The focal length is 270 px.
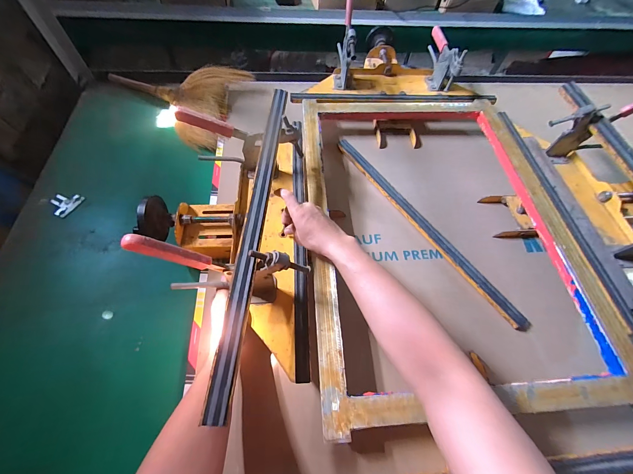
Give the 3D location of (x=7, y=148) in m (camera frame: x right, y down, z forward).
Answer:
(-1.549, -0.444, 1.357)

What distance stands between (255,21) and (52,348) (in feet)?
4.439

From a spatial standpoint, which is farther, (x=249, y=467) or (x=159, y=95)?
(x=159, y=95)

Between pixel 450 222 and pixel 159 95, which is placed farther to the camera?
pixel 159 95

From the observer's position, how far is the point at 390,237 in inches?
24.92

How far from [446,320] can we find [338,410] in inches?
12.15

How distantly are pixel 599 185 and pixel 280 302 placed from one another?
2.527ft

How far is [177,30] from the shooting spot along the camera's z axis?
2011 mm

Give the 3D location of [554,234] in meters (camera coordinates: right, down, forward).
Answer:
(0.486, -0.004, 0.553)

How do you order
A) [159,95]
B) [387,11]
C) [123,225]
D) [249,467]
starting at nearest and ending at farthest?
[249,467] < [123,225] < [159,95] < [387,11]

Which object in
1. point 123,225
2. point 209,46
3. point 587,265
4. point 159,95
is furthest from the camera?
point 209,46

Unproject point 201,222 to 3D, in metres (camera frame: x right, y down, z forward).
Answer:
(-0.232, -0.029, 0.549)

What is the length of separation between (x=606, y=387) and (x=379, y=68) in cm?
89.5

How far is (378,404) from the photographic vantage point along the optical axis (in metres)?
0.405

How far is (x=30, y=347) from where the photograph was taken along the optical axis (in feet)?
1.604

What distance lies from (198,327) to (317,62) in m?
2.023

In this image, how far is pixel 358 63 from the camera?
93.1 cm

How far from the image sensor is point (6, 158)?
4.319 ft

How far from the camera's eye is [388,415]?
0.399 meters

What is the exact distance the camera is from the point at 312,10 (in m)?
1.217

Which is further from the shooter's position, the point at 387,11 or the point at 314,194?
the point at 387,11

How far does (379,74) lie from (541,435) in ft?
3.125

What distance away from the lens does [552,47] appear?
5.690 ft
